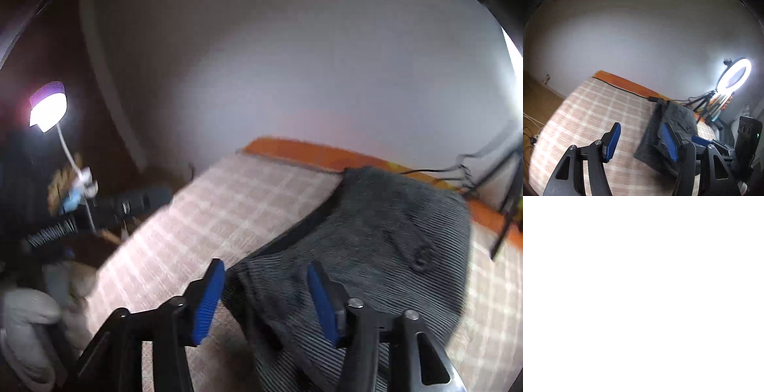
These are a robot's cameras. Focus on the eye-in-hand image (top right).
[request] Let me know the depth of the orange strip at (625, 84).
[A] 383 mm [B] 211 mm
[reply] [A] 383 mm
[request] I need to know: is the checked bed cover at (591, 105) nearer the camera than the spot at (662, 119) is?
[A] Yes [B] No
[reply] [A] Yes
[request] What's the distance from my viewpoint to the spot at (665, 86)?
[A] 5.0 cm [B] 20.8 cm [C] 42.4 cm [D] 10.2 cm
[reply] [C] 42.4 cm
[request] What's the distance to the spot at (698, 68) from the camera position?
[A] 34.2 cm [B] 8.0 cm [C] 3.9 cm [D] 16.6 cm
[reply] [A] 34.2 cm
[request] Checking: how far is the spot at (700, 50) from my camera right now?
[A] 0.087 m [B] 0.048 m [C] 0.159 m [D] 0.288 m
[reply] [D] 0.288 m
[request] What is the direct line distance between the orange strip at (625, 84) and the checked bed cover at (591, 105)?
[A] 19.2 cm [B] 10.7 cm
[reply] [A] 19.2 cm
